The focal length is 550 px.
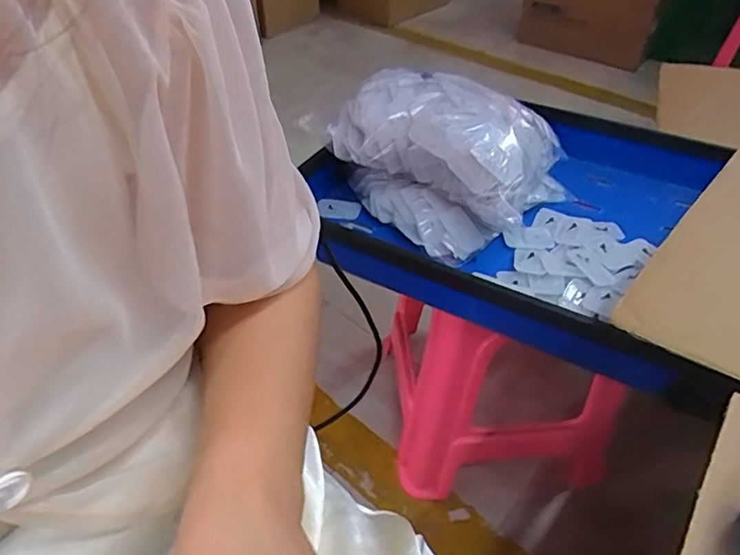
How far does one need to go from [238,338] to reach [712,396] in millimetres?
417

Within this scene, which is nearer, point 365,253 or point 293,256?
point 293,256

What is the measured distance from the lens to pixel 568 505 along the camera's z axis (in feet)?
3.238

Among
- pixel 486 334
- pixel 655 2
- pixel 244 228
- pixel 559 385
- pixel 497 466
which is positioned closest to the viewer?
pixel 244 228

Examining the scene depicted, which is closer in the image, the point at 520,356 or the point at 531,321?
the point at 531,321

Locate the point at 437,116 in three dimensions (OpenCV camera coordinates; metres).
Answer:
(0.089, -0.212, 0.722)

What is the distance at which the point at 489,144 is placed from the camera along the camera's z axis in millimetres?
705

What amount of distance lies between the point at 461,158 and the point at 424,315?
536 millimetres

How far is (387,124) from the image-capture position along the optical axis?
0.740m

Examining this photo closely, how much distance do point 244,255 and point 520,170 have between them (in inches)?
21.11

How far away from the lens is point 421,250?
75.6 cm

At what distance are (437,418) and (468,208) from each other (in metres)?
0.359

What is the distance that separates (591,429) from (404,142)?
561 mm

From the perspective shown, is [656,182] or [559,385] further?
[559,385]

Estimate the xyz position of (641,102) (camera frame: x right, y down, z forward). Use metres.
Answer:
(1.026, -0.659, 2.066)

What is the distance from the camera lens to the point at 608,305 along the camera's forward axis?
689 mm

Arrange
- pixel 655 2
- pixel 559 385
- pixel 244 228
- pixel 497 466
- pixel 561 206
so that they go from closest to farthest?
pixel 244 228 → pixel 561 206 → pixel 497 466 → pixel 559 385 → pixel 655 2

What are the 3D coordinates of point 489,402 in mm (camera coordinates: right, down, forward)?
(282, 295, 1293)

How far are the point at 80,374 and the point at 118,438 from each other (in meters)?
0.053

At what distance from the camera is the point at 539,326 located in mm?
599

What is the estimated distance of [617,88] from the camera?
7.589 ft

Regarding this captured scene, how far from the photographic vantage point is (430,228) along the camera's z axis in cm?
76.3

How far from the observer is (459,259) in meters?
0.740
